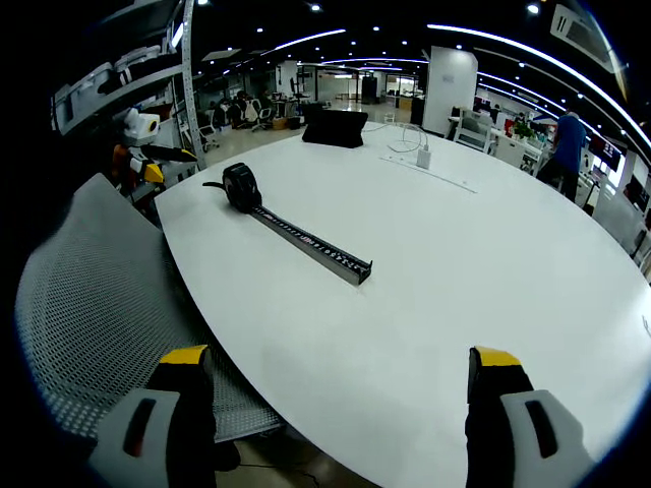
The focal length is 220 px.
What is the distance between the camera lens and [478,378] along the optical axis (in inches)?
2.65

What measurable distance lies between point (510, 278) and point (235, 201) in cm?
49.4

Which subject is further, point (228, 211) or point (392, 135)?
point (392, 135)

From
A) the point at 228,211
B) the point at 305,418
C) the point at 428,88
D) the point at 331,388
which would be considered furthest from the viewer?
the point at 428,88

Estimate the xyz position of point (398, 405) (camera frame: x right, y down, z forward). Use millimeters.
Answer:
(58, 138, 150)

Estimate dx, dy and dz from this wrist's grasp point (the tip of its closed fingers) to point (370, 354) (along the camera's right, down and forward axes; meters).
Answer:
(0.032, 0.040, 0.066)

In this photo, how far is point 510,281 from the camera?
9.59 inches

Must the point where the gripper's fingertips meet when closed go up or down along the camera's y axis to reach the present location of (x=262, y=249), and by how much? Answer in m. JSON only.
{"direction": "up", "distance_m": 0.063}

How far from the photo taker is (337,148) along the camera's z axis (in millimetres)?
661

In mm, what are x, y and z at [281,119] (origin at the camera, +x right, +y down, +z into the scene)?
(-1187, -2973, 4168)

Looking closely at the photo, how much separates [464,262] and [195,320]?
385 millimetres

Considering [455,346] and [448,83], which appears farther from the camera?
[448,83]

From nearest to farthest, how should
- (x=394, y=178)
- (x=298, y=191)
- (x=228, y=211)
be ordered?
(x=228, y=211) < (x=298, y=191) < (x=394, y=178)

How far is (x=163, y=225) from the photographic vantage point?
1.221 ft

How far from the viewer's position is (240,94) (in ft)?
13.615

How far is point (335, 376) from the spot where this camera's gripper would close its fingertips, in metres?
0.074

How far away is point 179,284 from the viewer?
0.282 meters

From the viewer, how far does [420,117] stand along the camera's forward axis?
4.790 m

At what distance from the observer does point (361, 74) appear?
479.8 centimetres

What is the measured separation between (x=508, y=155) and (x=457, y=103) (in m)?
2.921

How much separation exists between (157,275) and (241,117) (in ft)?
18.379

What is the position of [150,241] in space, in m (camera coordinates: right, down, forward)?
(-0.342, -0.016, 0.295)

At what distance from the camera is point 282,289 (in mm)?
252

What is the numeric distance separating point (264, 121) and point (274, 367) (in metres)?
5.516

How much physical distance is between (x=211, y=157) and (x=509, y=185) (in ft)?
13.342

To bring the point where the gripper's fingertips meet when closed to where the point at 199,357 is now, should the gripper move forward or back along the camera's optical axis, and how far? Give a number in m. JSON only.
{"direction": "back", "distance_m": 0.045}

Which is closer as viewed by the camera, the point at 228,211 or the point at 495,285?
the point at 495,285
